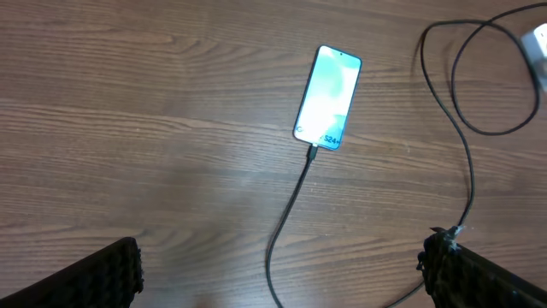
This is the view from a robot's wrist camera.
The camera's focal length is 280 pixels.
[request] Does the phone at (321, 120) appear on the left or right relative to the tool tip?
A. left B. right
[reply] B
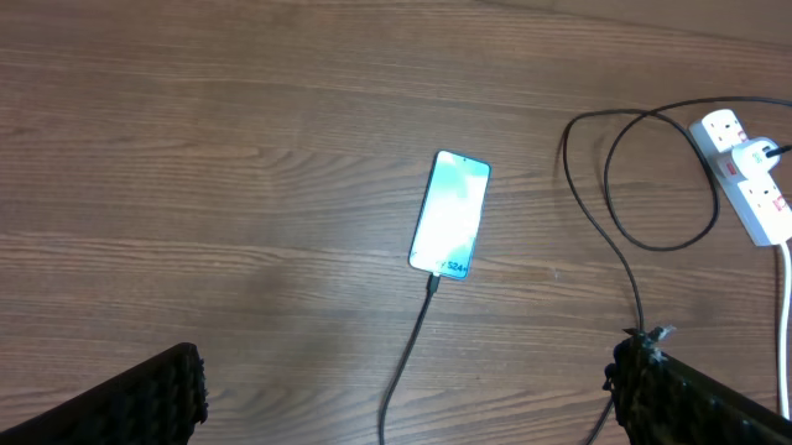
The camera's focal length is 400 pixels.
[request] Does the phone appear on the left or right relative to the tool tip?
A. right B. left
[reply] A
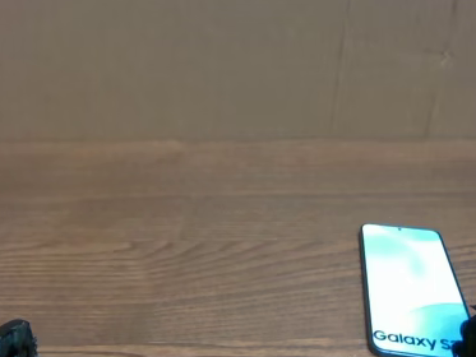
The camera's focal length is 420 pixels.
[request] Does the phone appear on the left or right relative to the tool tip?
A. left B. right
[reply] B
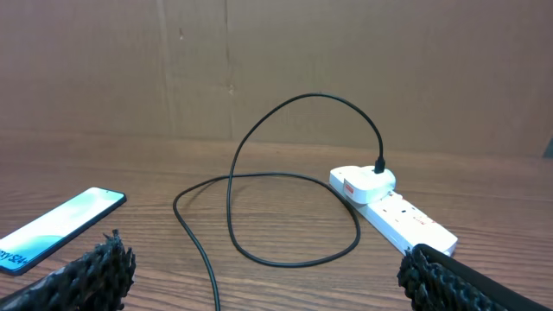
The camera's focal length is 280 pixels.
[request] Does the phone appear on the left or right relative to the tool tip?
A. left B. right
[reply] A
